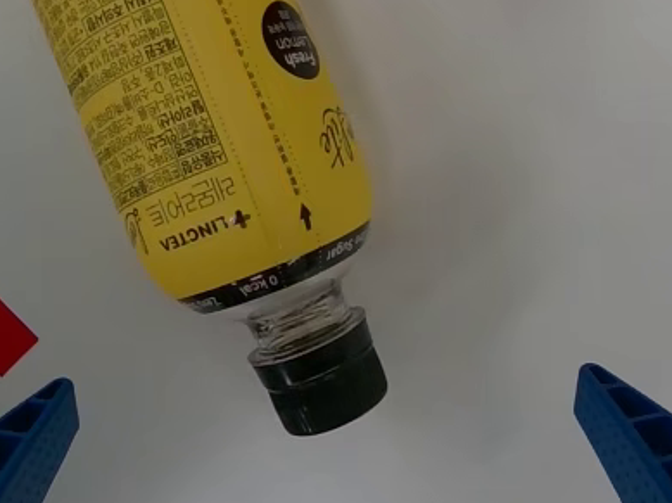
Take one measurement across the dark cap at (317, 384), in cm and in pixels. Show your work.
True size ≈ 2.8 cm
Opposite edges: (276, 406), (377, 354)
Apparent size = √((377 − 276)² + (406 − 354)²) = 114 px
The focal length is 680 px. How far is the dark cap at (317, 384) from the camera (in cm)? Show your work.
Depth = focal length × true size ÷ apparent size = 680 × 2.8 ÷ 114 = 16.7 cm
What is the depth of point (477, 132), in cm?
20.2
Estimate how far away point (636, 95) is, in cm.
19.6
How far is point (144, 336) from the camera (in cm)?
21.6
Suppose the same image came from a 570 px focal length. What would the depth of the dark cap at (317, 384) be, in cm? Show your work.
Depth = focal length × true size ÷ apparent size = 570 × 2.8 ÷ 114 = 14.0 cm
